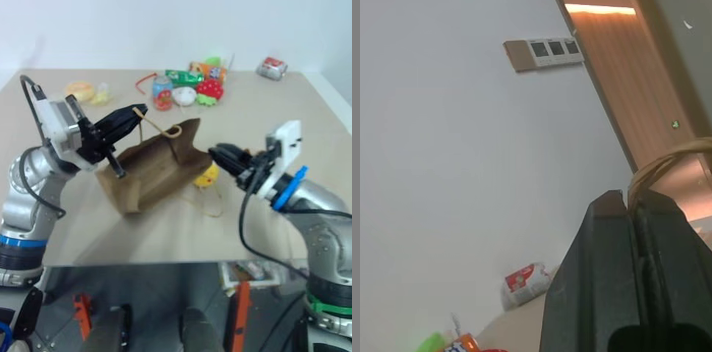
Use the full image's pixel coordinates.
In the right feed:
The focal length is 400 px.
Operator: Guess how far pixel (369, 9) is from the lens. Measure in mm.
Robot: The depth is 881 mm.
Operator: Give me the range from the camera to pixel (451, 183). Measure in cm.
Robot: 86.6 cm or so.
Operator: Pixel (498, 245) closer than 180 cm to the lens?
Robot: Yes.
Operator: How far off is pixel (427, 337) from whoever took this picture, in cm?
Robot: It's about 72.9 cm away.
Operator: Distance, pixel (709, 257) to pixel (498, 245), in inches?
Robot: Somewhere around 33.1 in.
